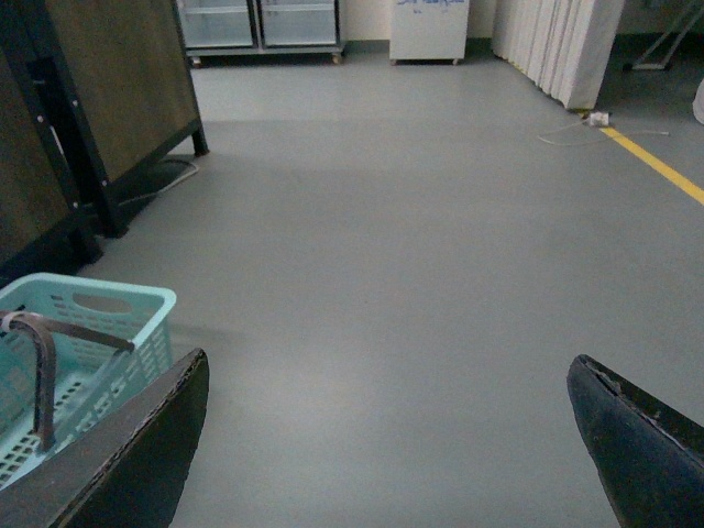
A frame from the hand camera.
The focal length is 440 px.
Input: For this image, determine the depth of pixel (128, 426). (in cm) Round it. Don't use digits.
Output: seven centimetres
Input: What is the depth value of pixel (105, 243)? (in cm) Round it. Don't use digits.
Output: one hundred twenty centimetres
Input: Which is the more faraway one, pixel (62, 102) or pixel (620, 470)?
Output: pixel (62, 102)
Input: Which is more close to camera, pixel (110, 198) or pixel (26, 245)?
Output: pixel (26, 245)
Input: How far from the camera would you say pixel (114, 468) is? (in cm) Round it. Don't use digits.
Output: seven centimetres
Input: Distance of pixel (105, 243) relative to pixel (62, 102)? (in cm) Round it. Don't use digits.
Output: thirty-seven centimetres
